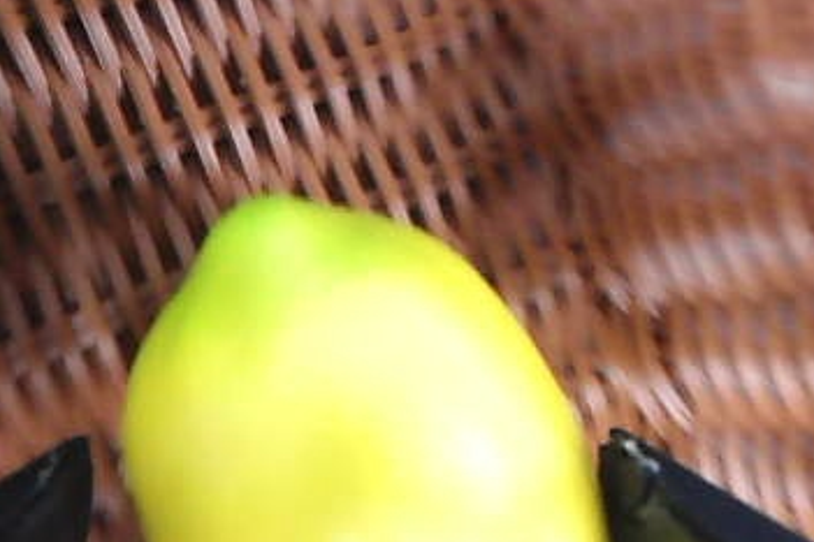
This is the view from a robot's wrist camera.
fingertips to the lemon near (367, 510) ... 21mm
